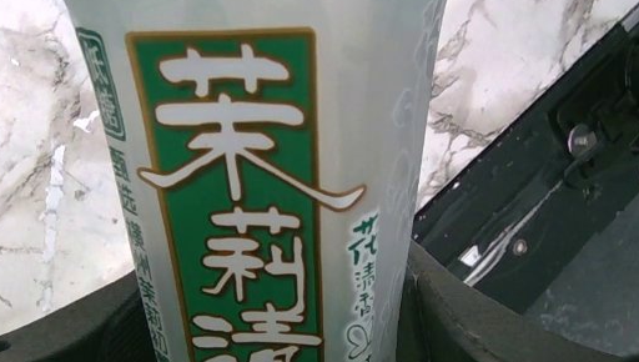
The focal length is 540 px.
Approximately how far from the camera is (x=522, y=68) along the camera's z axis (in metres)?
0.40

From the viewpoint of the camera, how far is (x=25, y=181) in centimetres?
28.0

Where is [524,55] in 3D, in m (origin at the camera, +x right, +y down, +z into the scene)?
(0.154, -0.094, 0.404)

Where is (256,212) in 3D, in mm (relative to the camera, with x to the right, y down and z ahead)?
(-8, 4, 68)

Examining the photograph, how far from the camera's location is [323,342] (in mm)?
80

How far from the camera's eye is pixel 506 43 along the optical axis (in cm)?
39.6

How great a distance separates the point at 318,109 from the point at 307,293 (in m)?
0.03

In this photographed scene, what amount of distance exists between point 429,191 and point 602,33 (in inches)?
8.02

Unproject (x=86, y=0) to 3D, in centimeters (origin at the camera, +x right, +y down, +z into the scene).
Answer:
(-2.5, -1.9, 5.8)

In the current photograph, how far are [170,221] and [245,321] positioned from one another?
19 mm

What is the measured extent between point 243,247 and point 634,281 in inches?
19.34

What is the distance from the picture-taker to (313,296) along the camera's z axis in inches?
2.97

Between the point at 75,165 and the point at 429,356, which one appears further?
the point at 75,165

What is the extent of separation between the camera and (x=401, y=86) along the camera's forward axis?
0.217ft

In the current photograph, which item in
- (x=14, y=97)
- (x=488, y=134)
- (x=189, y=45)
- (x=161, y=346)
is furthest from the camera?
(x=488, y=134)

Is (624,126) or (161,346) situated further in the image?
(624,126)

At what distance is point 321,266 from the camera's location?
0.07 metres

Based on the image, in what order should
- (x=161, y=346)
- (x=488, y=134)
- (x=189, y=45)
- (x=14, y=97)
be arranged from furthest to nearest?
(x=488, y=134) > (x=14, y=97) > (x=161, y=346) > (x=189, y=45)

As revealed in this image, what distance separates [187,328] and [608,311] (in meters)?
0.47

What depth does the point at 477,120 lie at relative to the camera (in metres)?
0.39

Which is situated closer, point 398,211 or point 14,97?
point 398,211

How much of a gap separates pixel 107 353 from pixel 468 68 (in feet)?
1.15

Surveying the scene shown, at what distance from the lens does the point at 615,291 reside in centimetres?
45.7
